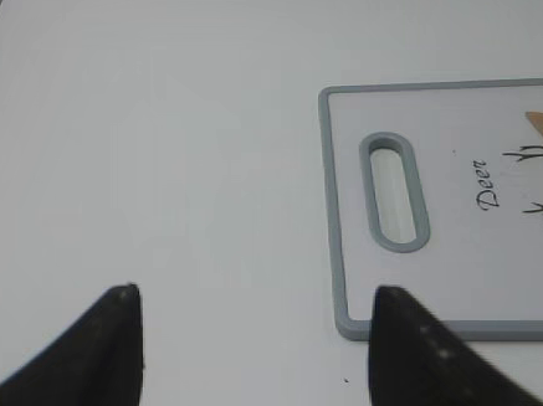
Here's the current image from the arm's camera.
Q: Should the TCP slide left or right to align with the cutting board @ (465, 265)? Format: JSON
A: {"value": "right"}
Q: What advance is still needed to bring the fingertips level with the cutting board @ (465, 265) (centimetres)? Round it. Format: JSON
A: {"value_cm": 25}
